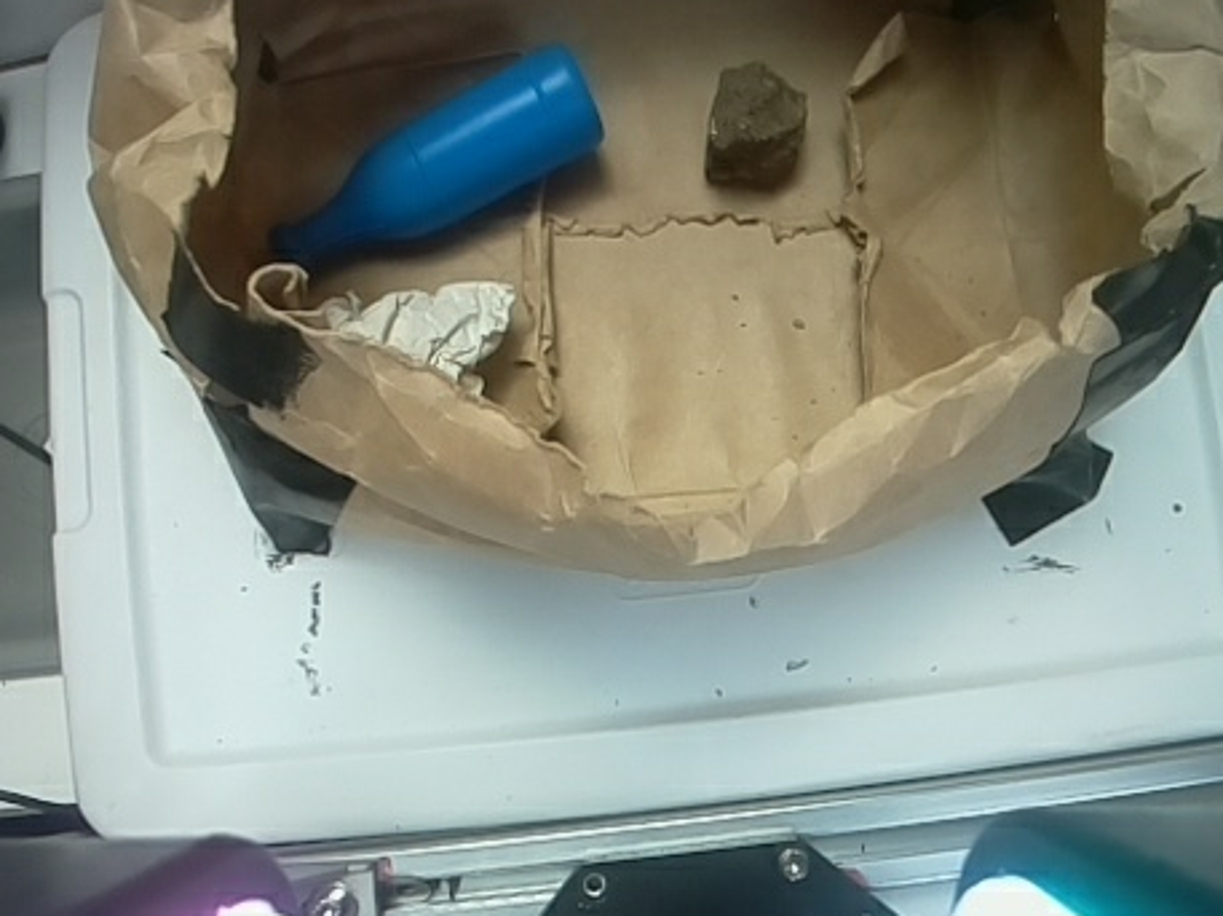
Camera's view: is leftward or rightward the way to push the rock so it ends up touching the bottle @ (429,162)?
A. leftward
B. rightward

A

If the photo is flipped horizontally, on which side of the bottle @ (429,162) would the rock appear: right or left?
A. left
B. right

A

